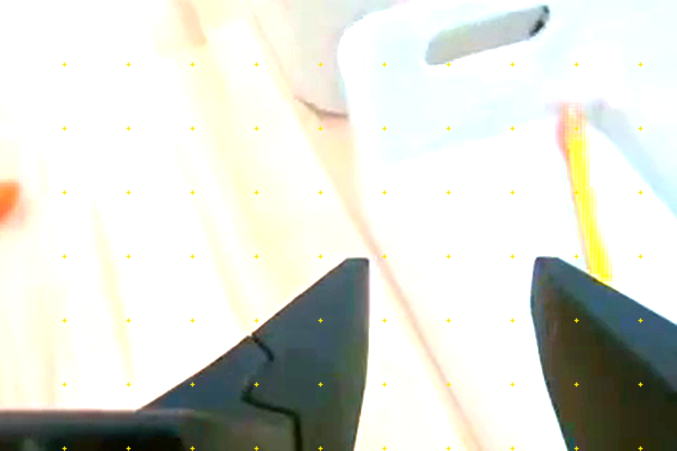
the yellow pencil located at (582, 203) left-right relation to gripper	right
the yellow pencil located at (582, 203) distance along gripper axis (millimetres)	140
